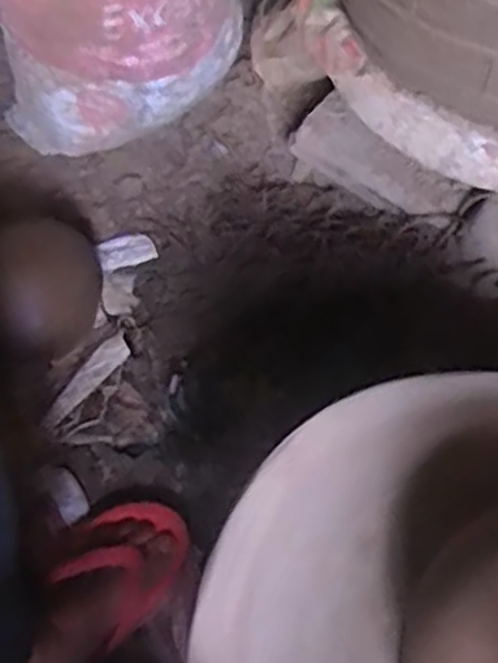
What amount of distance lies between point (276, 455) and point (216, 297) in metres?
0.406

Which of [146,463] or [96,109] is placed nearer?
[146,463]

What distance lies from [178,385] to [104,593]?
205 mm

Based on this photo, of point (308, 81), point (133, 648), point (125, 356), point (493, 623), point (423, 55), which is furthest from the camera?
point (308, 81)

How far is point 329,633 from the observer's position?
45.6 centimetres

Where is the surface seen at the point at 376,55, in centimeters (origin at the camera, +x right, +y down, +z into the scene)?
(11.3, -24.6, 70.0)

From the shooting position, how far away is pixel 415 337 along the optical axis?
2.627 feet

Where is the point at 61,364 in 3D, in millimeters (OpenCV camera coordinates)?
(-197, 33, 853)

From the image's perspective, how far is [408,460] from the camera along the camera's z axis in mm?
502

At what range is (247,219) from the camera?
3.036 feet

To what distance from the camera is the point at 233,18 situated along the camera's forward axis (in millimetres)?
971

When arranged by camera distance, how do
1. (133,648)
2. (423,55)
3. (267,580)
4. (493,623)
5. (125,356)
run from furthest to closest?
(125,356) → (133,648) → (423,55) → (267,580) → (493,623)

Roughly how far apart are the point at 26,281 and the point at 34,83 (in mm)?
290

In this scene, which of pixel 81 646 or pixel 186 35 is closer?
pixel 81 646

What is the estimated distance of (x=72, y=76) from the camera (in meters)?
0.892

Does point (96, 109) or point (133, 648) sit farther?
point (96, 109)

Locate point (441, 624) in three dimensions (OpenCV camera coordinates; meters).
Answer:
(0.089, 0.134, 0.388)

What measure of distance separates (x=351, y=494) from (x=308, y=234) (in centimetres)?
43.3

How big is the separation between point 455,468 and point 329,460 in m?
0.076

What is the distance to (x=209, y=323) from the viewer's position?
86.7cm

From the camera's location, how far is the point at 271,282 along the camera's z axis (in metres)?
0.854

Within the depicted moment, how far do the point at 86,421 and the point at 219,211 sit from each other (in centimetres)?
29.5

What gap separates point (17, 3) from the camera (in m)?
0.848
